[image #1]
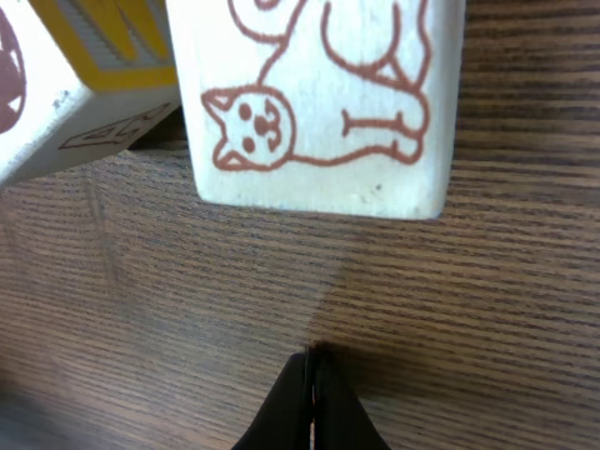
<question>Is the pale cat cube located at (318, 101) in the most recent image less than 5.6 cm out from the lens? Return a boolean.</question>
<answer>true</answer>
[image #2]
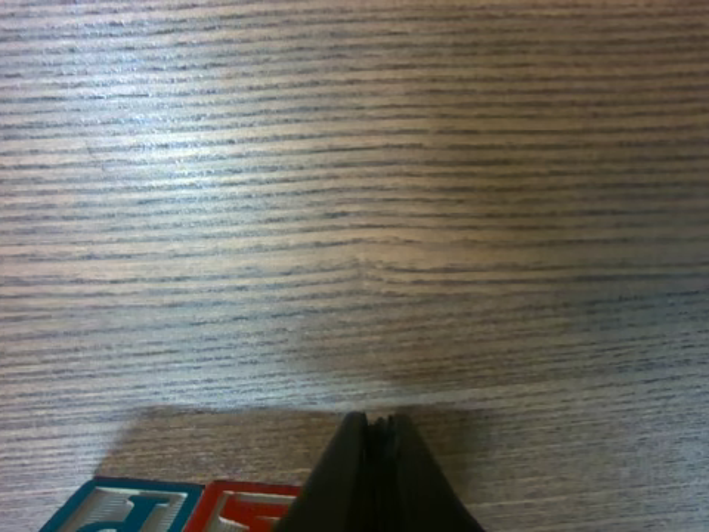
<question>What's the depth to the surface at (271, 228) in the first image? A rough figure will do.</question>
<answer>approx. 9 cm</answer>
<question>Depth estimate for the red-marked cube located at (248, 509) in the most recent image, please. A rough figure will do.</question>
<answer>approx. 11 cm</answer>
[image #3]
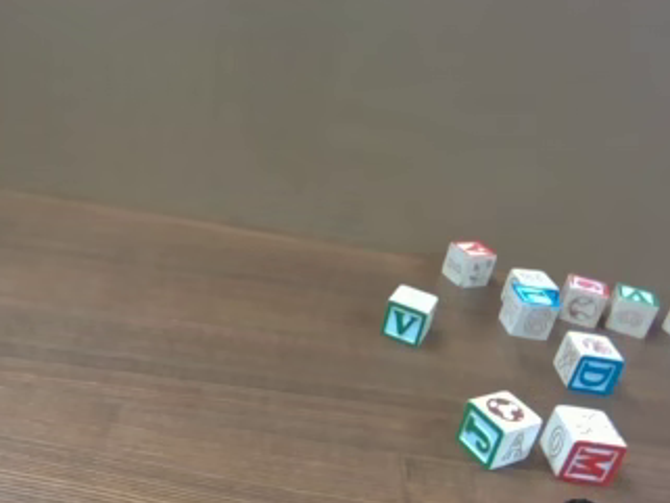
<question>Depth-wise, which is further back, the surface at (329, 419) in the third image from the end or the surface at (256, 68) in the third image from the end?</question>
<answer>the surface at (329, 419) in the third image from the end</answer>
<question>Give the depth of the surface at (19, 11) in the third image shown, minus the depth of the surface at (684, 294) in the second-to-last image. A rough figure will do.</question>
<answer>44 cm</answer>
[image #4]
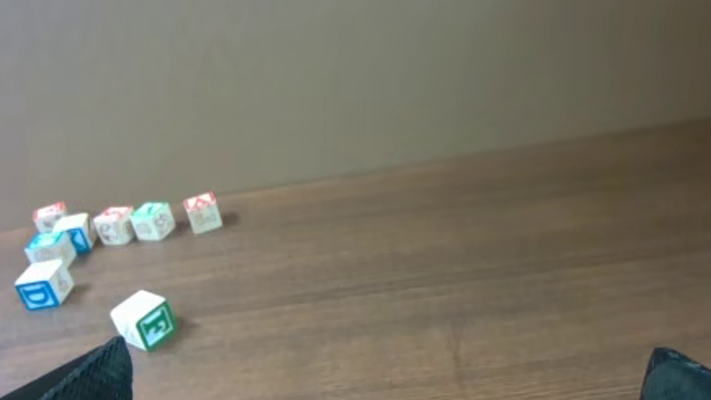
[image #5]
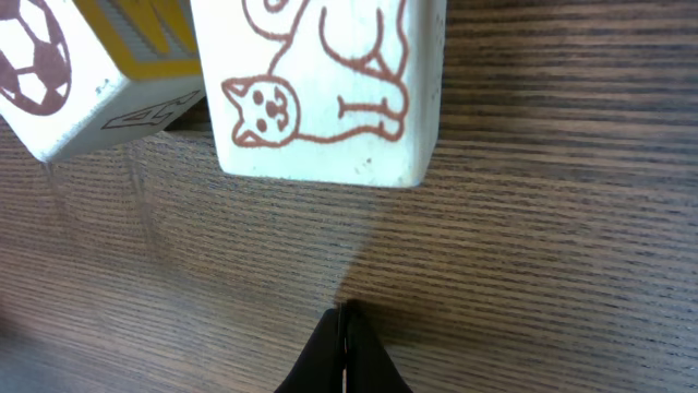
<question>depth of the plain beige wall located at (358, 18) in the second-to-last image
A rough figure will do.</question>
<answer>approx. 57 cm</answer>
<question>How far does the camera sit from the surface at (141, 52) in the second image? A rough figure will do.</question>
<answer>approx. 10 cm</answer>
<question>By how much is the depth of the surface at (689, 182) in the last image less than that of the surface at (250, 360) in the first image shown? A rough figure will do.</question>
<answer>4 cm</answer>
